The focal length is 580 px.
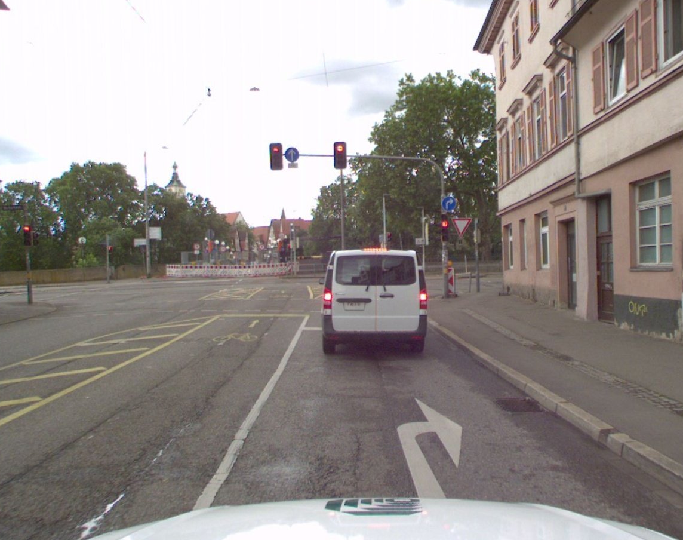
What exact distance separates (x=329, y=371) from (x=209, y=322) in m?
7.88

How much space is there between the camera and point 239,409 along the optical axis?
6565 millimetres

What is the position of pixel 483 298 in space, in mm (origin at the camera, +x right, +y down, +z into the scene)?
(5400, 1079, 21501)

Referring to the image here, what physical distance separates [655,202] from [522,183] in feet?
30.8

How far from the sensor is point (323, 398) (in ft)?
23.3

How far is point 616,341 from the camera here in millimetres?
10600

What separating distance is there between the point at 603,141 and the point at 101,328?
13.0 m

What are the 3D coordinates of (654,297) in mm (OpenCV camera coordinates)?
(6160, 538, 11090)

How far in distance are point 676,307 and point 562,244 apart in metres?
6.34

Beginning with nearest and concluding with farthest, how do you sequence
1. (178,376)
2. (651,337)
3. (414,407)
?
(414,407) → (178,376) → (651,337)

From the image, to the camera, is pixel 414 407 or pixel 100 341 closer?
pixel 414 407

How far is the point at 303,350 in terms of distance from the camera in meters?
11.0

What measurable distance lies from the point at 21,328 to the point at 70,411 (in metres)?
11.7

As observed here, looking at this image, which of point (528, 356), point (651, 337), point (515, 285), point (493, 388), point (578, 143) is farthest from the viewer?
point (515, 285)

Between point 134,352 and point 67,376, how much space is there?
2.23 m

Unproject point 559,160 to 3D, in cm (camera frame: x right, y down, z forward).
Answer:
(623, -306, 1623)

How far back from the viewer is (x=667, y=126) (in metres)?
10.2

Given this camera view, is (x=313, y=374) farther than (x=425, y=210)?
No

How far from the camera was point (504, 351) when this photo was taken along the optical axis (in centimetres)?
985

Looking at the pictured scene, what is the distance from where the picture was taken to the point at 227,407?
657 cm

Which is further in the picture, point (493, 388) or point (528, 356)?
point (528, 356)

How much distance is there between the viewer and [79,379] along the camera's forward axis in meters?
8.53

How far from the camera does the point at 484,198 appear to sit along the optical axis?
5403 centimetres
